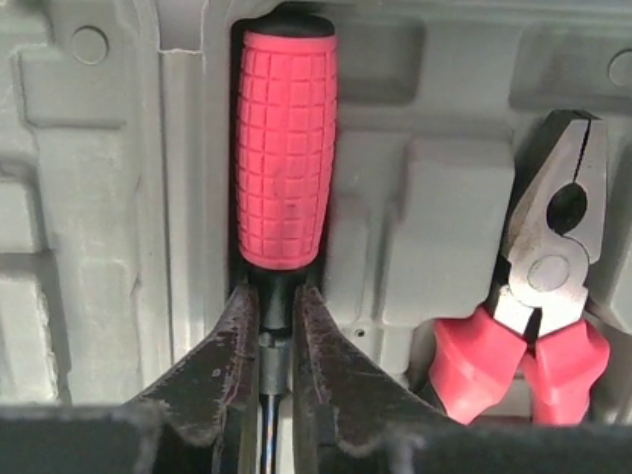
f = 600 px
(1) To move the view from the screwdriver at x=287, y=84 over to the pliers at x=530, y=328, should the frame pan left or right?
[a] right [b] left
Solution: [a]
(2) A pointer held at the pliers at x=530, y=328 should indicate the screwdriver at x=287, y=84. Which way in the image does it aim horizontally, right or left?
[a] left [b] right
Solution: [a]
